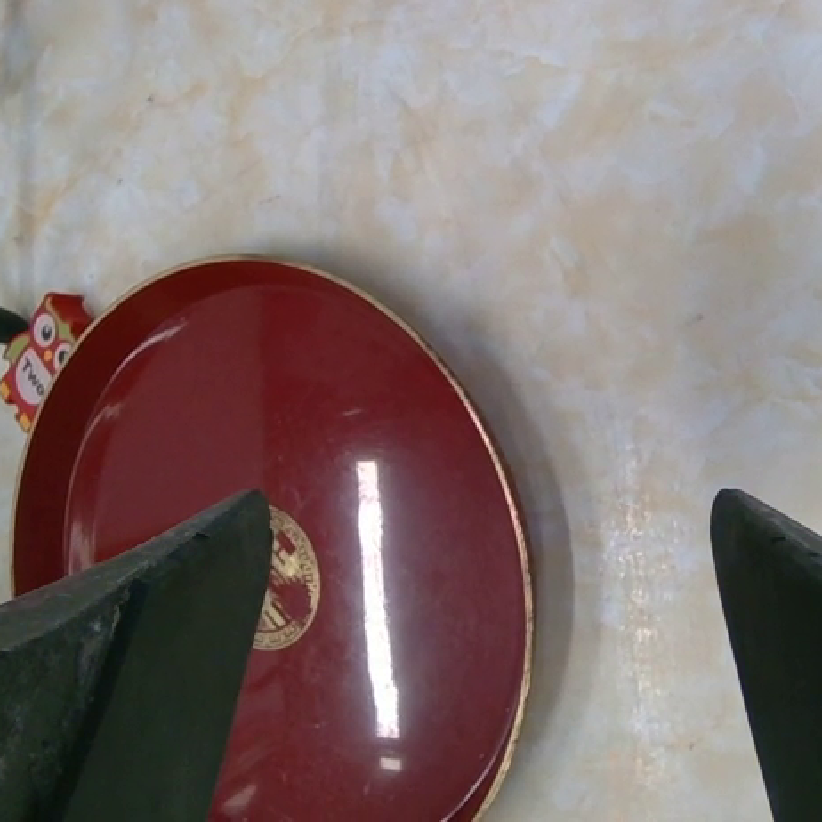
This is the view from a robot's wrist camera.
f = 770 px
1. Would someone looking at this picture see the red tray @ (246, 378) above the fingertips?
Yes.
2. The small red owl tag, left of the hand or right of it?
It's left for the small red owl tag.
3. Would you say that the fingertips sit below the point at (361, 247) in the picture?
Yes.
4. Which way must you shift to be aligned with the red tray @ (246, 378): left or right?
That's left.
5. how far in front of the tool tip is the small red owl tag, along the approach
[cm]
Estimated 20.6 cm.
